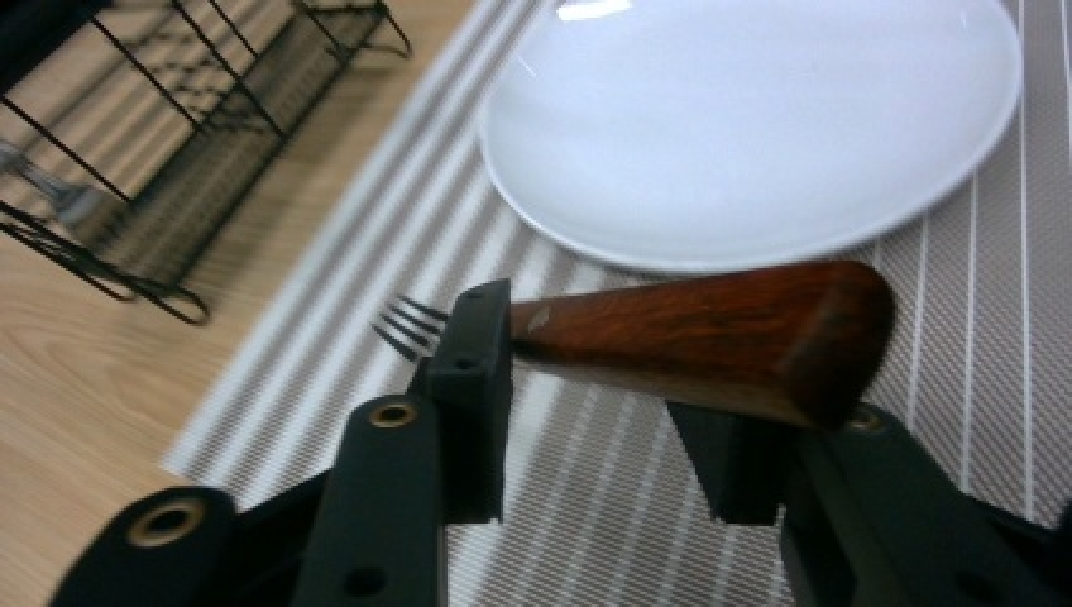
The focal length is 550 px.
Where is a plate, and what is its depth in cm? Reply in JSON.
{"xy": [759, 125], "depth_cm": 22.1}
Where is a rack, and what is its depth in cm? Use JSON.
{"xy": [190, 163], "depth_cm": 35.1}
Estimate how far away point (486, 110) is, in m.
0.253
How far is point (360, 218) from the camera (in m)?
0.269
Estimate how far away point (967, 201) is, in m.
0.180
